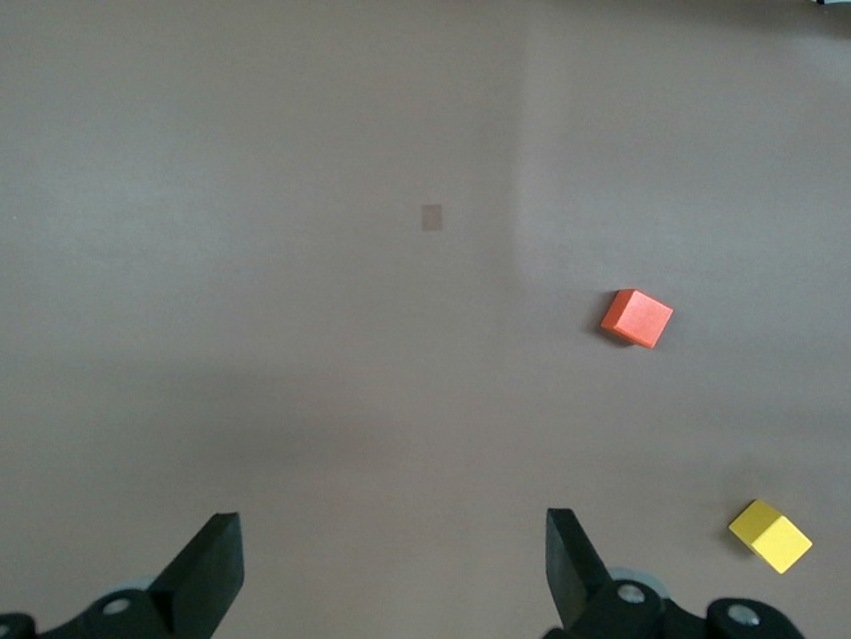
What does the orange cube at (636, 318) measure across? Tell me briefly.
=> Somewhere near 62 mm.
